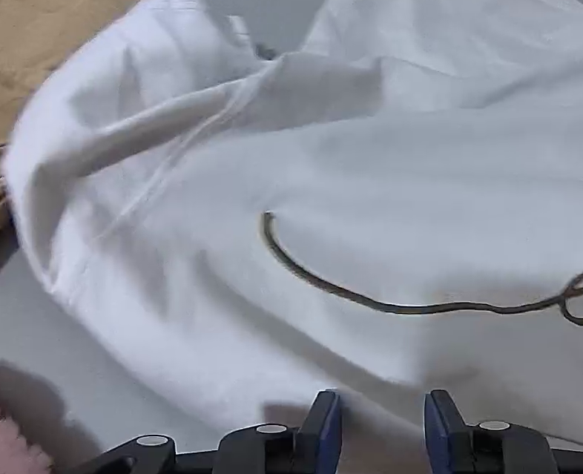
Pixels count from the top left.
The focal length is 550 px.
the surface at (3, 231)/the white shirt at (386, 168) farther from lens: white shirt at (386, 168)
